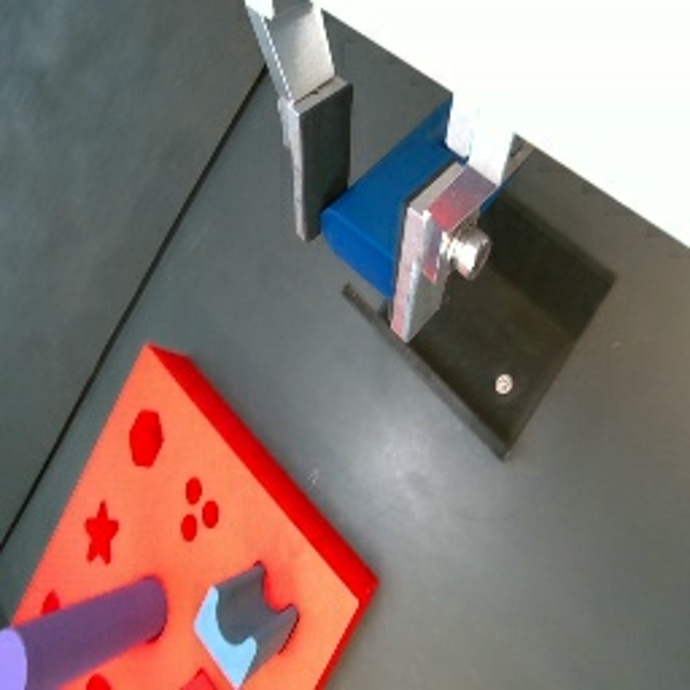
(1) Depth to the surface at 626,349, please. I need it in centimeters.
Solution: 27.1
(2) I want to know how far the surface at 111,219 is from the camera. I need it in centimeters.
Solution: 39.3
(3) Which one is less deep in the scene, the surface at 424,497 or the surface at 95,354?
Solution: surface at 424,497
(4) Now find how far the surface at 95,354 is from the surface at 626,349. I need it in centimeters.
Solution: 45.4
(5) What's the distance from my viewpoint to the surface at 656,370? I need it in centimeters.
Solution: 26.3
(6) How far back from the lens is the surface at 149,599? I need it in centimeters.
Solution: 29.6
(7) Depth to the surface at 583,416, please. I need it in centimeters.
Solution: 27.4
